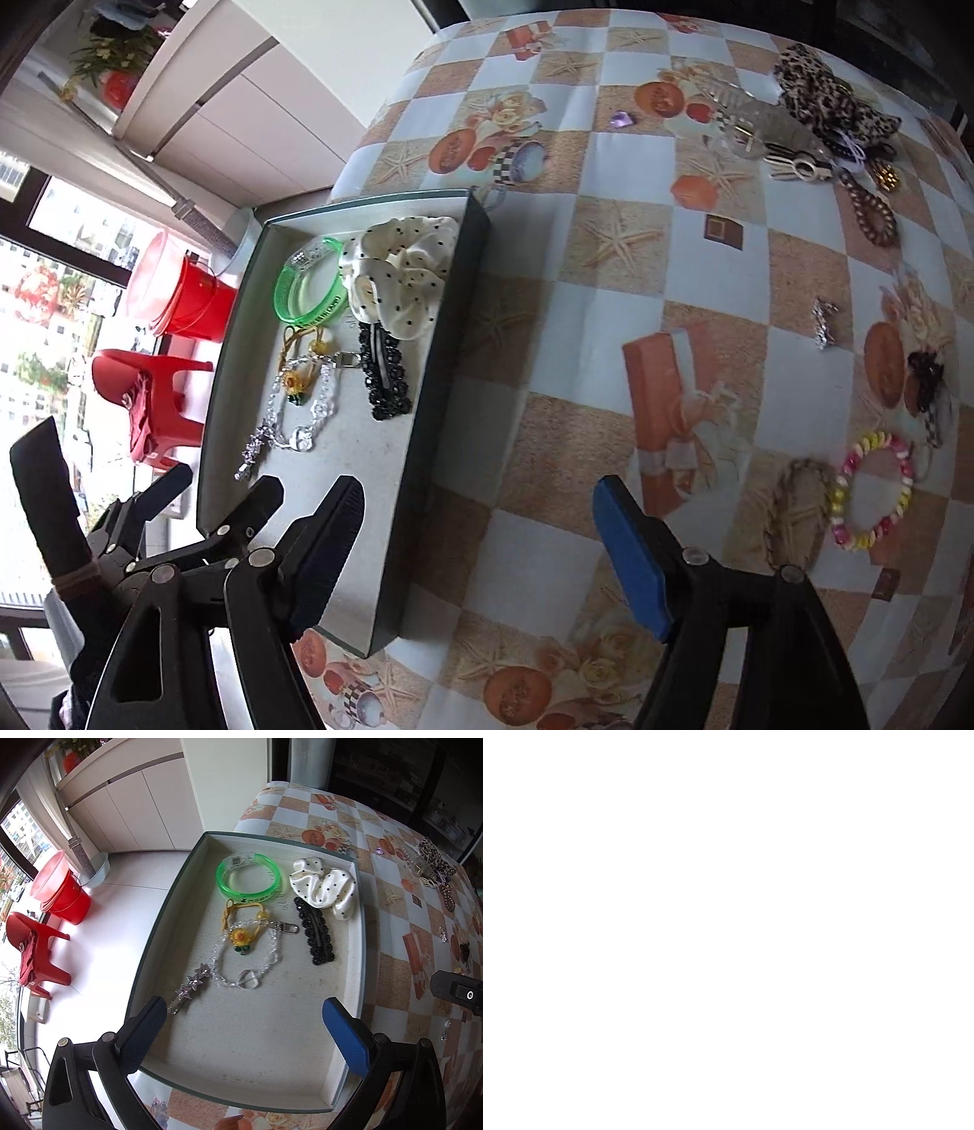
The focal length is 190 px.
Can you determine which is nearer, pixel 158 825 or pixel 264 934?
pixel 264 934

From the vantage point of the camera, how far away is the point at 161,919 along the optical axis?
178mm

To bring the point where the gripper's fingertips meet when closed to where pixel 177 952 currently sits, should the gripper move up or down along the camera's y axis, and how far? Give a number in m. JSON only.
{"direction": "up", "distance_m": 0.026}

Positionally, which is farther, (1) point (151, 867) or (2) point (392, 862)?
(1) point (151, 867)

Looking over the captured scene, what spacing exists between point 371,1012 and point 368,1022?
0.012m

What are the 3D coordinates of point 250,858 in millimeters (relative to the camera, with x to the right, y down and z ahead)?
(9, -112, 223)

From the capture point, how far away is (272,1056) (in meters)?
0.154

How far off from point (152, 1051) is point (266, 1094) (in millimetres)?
125

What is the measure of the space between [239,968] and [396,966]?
0.657 ft

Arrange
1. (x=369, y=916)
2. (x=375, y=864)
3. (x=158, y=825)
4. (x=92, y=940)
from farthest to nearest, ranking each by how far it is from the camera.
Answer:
(x=92, y=940), (x=158, y=825), (x=375, y=864), (x=369, y=916)

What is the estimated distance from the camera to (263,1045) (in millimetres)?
159

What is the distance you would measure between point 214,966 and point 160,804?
0.905 m

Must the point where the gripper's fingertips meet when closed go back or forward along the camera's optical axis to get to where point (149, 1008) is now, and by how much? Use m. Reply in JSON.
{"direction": "back", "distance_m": 0.045}

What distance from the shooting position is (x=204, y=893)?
21.8 centimetres

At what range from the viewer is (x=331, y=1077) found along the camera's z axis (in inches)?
5.25

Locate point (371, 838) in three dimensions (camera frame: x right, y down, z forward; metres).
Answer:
(0.259, -0.214, 0.266)

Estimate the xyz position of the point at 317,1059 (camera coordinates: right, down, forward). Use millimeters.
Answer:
(74, 115, 151)

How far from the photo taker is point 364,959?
6.03 inches

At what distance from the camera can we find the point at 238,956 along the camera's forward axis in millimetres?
189

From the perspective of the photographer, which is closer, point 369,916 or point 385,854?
point 369,916

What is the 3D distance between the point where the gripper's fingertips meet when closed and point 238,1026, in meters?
0.057

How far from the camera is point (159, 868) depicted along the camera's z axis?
0.999 meters

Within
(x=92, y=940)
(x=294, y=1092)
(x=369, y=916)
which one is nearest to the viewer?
(x=294, y=1092)

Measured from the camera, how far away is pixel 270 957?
0.186 metres

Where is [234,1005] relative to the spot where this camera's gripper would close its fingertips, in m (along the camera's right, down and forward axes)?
(-0.008, 0.025, 0.042)

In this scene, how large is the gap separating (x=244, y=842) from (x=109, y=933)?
3.352 feet

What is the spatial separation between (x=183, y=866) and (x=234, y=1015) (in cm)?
17.4
